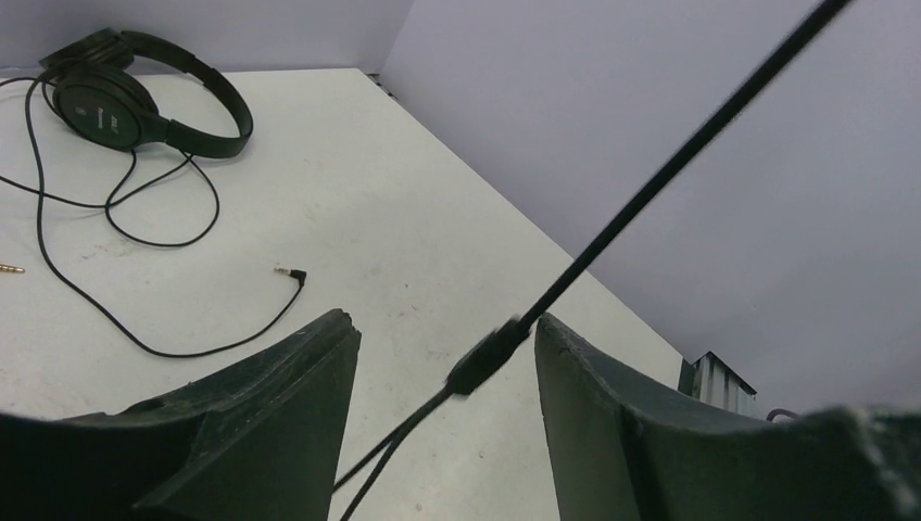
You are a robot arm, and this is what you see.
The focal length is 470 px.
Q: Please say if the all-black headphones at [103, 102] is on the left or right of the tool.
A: left
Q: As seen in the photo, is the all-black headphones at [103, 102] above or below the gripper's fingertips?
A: above
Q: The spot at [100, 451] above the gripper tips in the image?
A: no
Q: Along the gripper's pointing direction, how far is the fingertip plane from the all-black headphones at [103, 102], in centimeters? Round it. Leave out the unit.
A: 26
